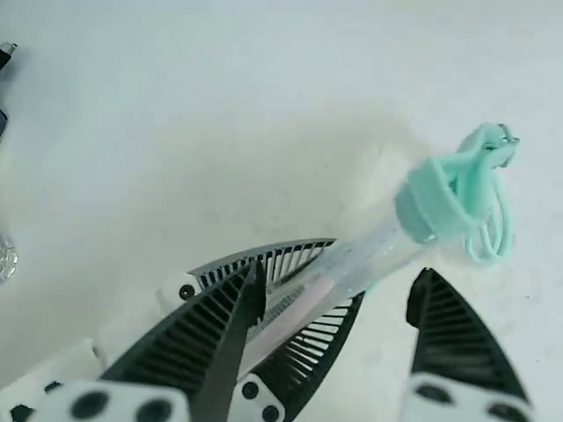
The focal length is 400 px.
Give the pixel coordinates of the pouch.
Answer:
(369,255)

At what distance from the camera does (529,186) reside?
30.9cm

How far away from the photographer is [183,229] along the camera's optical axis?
37.6 centimetres

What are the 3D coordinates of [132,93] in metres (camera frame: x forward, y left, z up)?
(0.425, 0.153, 0.119)

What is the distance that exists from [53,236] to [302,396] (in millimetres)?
341

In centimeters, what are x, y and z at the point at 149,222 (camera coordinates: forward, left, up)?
(38.5, 12.2, -1.7)

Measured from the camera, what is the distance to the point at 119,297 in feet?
1.234

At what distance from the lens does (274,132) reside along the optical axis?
372 millimetres

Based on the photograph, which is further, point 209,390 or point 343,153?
point 343,153

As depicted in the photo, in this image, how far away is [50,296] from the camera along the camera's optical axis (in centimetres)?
39.5

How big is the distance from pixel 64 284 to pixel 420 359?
393 millimetres

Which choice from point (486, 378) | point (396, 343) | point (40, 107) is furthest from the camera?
point (40, 107)

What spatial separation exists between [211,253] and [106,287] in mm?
110

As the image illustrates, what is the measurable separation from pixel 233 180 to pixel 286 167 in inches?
2.03

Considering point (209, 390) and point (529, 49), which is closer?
point (209, 390)

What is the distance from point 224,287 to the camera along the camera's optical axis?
0.400 ft

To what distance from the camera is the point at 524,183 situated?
0.310m

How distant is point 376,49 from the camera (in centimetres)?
36.4
